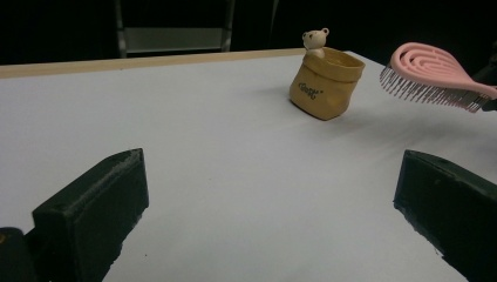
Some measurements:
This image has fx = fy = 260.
Determine whether the small tan pouch located at (328, 75) is wider than 4.7 in. no
Which is nearer in depth, the hairbrush located at (424, 78) or the small tan pouch located at (328, 75)? hairbrush
